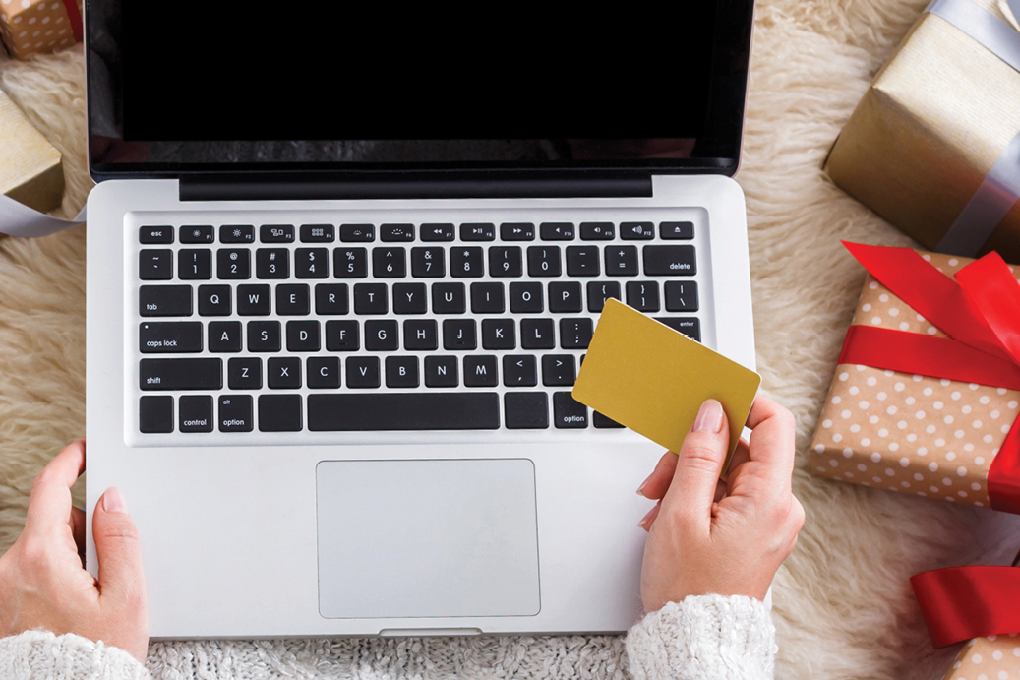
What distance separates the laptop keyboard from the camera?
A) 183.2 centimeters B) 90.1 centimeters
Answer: B) 90.1 centimeters
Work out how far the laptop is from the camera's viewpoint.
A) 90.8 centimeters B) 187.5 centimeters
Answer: A) 90.8 centimeters
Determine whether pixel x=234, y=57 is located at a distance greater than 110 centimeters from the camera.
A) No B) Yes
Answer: A) No
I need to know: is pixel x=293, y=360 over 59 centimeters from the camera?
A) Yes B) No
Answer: A) Yes
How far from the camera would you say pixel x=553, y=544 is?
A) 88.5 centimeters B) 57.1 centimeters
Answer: A) 88.5 centimeters
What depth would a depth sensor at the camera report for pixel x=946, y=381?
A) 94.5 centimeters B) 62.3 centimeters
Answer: A) 94.5 centimeters
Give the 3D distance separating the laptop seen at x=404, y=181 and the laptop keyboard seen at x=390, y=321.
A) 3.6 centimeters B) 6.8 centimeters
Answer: B) 6.8 centimeters
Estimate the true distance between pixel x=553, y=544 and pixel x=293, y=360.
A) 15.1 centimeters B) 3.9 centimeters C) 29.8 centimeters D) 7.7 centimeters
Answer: A) 15.1 centimeters
